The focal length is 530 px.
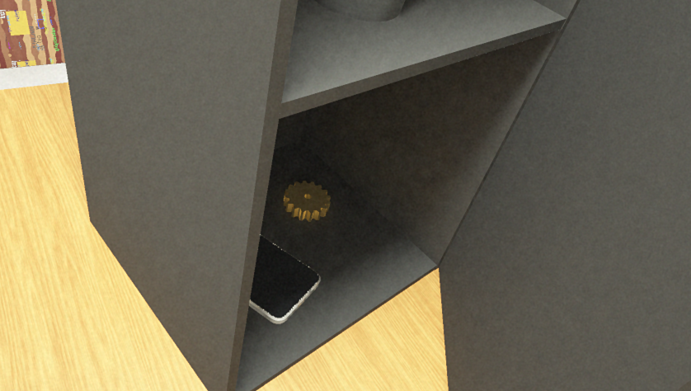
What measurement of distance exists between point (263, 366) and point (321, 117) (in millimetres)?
315

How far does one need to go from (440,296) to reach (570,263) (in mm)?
256

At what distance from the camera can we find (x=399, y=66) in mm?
288

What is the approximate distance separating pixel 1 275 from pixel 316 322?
11.35 inches

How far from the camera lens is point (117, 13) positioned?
31.5 centimetres

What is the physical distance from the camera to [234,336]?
35.8 cm

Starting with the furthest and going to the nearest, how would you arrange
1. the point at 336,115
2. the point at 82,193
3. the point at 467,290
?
the point at 336,115
the point at 82,193
the point at 467,290

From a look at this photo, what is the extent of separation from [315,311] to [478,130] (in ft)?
0.758

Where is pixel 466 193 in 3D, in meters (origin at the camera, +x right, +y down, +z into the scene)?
(0.120, -0.002, 0.528)

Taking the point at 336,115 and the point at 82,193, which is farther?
the point at 336,115

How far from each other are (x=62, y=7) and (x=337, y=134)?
13.07 inches

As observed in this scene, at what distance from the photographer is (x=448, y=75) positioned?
49.5 centimetres

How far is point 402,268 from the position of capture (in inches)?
22.86

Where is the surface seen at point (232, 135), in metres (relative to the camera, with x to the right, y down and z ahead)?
(-0.056, -0.030, 0.263)

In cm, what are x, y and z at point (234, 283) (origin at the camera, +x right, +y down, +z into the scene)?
(-6.8, 5.4, 32.6)

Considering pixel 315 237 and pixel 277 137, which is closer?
pixel 315 237

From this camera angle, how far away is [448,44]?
322 millimetres

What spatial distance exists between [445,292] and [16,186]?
46.3cm

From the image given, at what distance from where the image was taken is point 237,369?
397mm

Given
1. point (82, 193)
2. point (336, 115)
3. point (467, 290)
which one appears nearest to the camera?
point (467, 290)

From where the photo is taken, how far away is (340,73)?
27.0 centimetres

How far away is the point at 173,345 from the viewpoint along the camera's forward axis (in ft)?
1.539

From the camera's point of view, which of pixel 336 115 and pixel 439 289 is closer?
pixel 439 289
